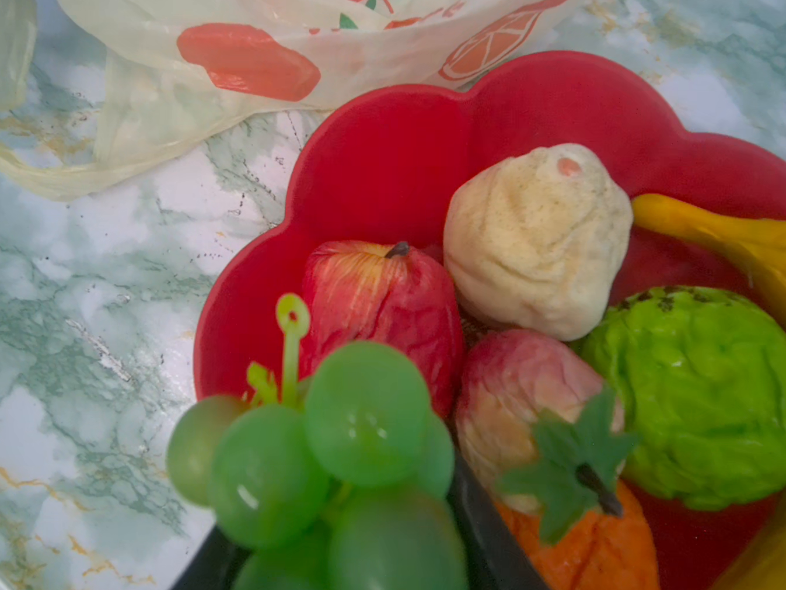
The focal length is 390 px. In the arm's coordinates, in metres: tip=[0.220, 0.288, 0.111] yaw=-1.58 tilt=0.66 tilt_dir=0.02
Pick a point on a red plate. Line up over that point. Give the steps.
Red plate: pixel (394, 158)
Where the gripper would land: (351, 399)
Gap right in the picture: about 0.019 m
Gap up in the picture: about 0.102 m
Picture right, in the arm's axes = (cos(yaw), sin(yaw)) = (cos(-1.58), sin(-1.58)) = (-0.009, -1.000)
Picture up, in the arm's axes = (-sin(yaw), cos(yaw)) = (1.000, -0.009)
Move = gap right * picture right + gap up * picture up = 0.019 * (-0.009, -1.000) + 0.102 * (1.000, -0.009) = (0.102, -0.020) m
New position = tip + move = (0.220, 0.288) + (0.102, -0.020) = (0.322, 0.268) m
Distance to move = sqrt(0.102^2 + (-0.020)^2) = 0.104 m
Lined up before moving (within 0.02 m)? 0.104 >= 0.02, so no
